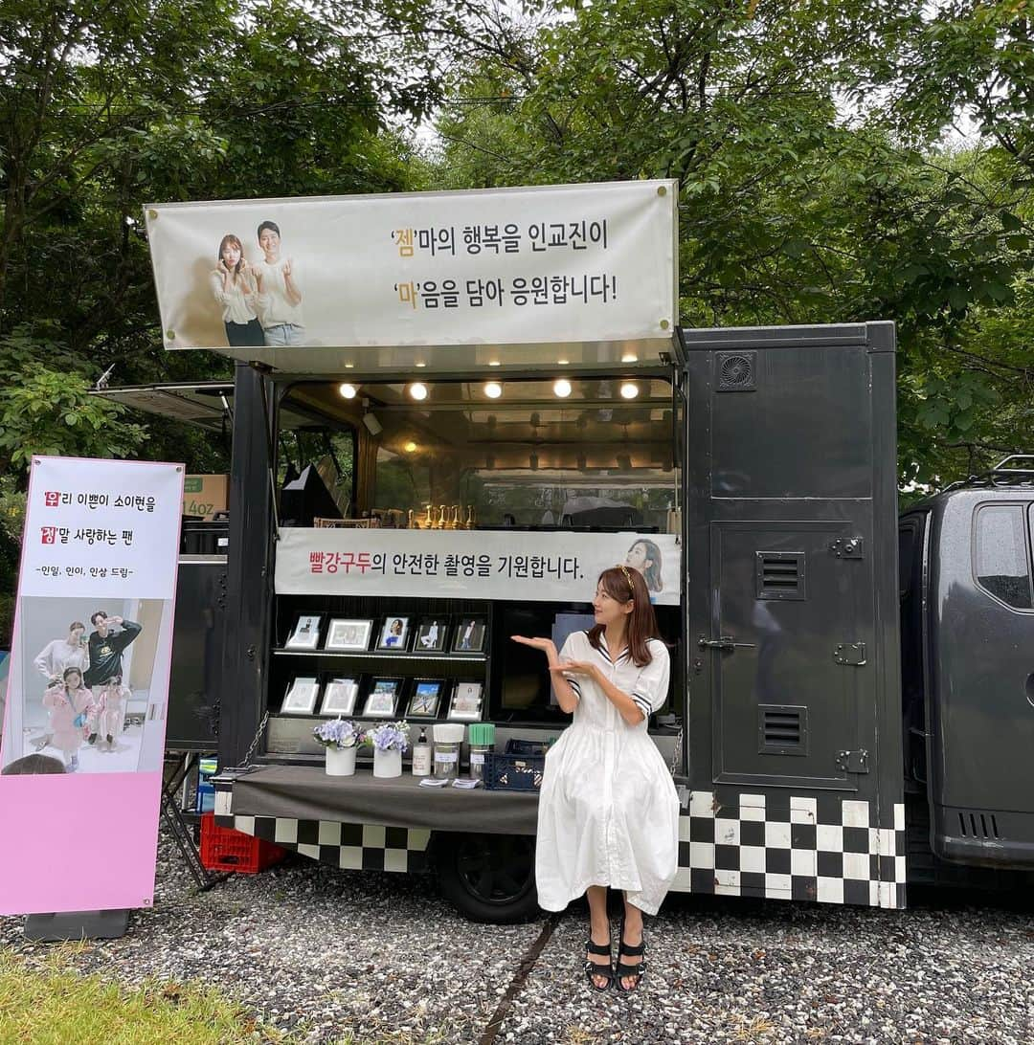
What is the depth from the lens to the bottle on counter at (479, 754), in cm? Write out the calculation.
Opposite edges: (481, 722), (481, 781)
Physical size across the view ≈ 28.1 cm
Apparent size = 781 - 722 = 59 px
Focal length ≈ 810 px
Depth = focal length × physical size / apparent size = 810 × 28.1 / 59 = 385.8 cm
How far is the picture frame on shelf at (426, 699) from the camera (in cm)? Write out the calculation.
Opposite edges: (424, 680), (424, 718)
Physical size across the view ≈ 21.0 cm
Apparent size = 718 - 680 = 38 px
Depth = focal length × physical size / apparent size = 810 × 21.0 / 38 = 447.6 cm
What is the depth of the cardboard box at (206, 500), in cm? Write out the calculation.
Opposite edges: (206, 474), (206, 520)
Physical size across the view ≈ 27.4 cm
Apparent size = 520 - 474 = 46 px
Depth = focal length × physical size / apparent size = 810 × 27.4 / 46 = 482.5 cm
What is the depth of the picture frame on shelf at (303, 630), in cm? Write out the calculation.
Opposite edges: (284, 647), (320, 616)
Physical size across the view ≈ 25.8 cm
Apparent size = √((320 - 284)² + (647 - 616)²) = 48 px
Depth = focal length × physical size / apparent size = 810 × 25.8 / 48 = 435.4 cm
